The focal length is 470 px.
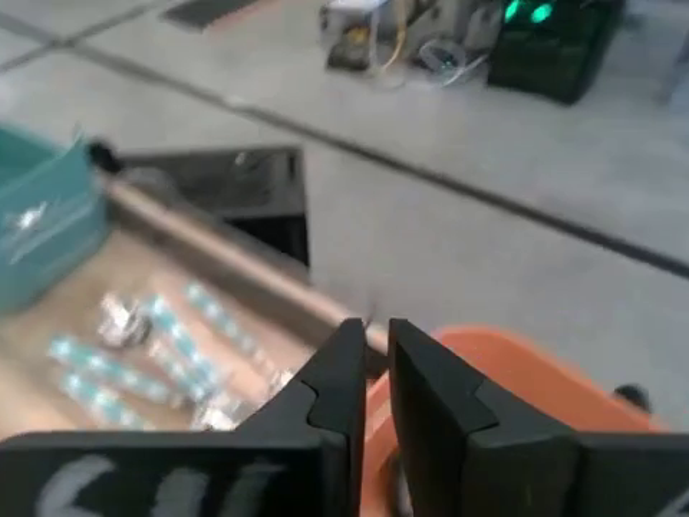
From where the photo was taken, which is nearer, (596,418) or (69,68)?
(596,418)

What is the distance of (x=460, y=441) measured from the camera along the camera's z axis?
64mm

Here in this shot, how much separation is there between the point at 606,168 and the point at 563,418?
6.584 ft

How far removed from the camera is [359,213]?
1743 mm

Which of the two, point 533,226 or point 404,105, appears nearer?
point 533,226

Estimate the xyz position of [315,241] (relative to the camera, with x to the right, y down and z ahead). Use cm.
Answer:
(-10.5, -5.8, 163.9)

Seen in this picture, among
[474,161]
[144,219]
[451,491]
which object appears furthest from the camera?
[474,161]

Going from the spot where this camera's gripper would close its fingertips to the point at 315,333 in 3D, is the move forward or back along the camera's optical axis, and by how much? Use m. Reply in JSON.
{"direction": "forward", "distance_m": 0.288}

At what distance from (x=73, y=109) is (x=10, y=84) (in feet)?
1.704

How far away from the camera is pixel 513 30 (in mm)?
2253

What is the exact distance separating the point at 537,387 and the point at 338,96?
2.261 meters

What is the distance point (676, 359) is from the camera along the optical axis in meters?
1.335

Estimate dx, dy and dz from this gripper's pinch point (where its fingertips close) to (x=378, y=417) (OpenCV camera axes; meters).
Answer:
(0.011, 0.070, 0.151)

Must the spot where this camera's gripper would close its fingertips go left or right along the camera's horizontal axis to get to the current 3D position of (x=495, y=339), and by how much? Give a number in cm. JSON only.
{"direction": "right", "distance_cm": 7.9}

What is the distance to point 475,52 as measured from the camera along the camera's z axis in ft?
8.559

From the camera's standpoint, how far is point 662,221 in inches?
68.28

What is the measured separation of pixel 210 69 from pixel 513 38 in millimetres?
1585

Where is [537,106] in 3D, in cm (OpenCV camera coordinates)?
(94.8, -74.6, 229.9)

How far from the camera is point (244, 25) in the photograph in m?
2.966

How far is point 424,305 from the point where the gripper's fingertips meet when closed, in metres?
1.376

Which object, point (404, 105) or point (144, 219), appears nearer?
point (144, 219)

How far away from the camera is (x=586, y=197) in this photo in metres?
1.827

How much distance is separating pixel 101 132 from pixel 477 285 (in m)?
1.784

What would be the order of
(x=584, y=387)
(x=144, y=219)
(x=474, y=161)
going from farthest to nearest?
(x=474, y=161) > (x=144, y=219) > (x=584, y=387)

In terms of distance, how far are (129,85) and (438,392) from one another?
2.751 meters

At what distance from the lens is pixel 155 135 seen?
6.848 ft

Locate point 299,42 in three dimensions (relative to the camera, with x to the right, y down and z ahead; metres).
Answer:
(-0.275, -1.302, 2.787)
